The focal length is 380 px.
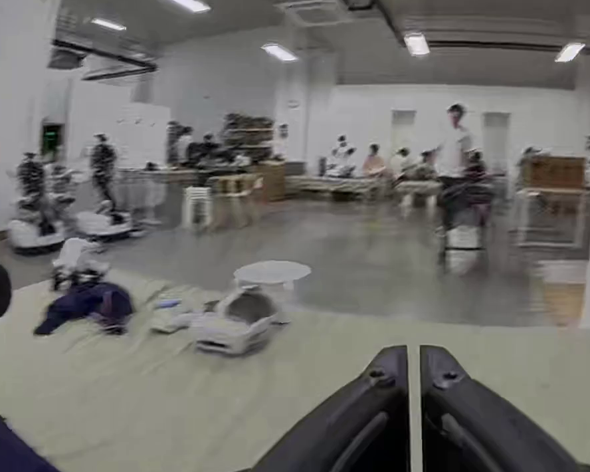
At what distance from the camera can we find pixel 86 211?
161.59 inches

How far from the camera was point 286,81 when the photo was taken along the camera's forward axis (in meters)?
7.832

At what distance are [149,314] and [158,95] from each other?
9224mm

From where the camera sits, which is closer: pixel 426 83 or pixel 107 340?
pixel 107 340

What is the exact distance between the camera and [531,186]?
3524mm

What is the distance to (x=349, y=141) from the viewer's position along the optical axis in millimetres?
7232

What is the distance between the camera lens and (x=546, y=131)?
577.8cm

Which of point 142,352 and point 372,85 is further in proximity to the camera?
point 372,85

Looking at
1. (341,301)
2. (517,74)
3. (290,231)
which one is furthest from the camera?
(517,74)

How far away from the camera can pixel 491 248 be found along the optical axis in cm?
367.0

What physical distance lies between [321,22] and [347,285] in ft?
15.667

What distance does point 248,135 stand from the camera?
8.011 metres

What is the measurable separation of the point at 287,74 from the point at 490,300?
694.4cm

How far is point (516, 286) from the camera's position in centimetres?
254.1

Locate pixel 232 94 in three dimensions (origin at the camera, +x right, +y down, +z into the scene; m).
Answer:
(-1.556, -3.121, 8.260)

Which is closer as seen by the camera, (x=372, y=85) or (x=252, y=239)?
(x=252, y=239)

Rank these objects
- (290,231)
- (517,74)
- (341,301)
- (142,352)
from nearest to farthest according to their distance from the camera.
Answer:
1. (142,352)
2. (341,301)
3. (290,231)
4. (517,74)

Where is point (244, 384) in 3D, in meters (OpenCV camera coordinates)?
(-0.119, 0.306, 0.766)

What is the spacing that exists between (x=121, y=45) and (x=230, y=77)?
326.8cm

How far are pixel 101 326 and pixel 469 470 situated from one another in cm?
113.2

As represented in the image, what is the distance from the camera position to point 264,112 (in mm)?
7940

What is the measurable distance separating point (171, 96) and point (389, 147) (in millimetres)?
5563

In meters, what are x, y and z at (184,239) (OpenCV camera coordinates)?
(-1.291, 0.064, 4.362)
